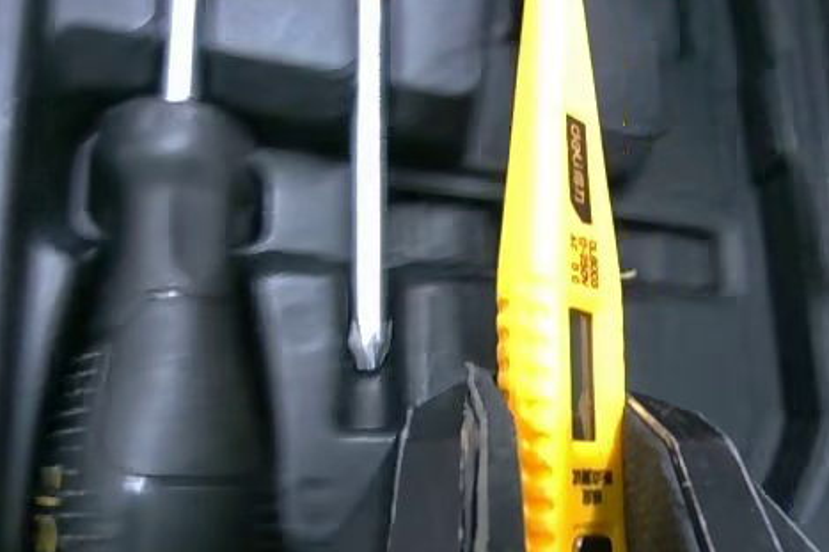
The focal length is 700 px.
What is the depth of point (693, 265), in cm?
13.1
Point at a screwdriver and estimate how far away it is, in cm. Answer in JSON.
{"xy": [151, 478], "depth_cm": 7.5}
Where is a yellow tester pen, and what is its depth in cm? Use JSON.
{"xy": [558, 270], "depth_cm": 9.4}
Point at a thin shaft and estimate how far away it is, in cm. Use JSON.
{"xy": [370, 338], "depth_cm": 9.3}
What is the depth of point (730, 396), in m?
0.130
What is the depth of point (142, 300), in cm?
7.9
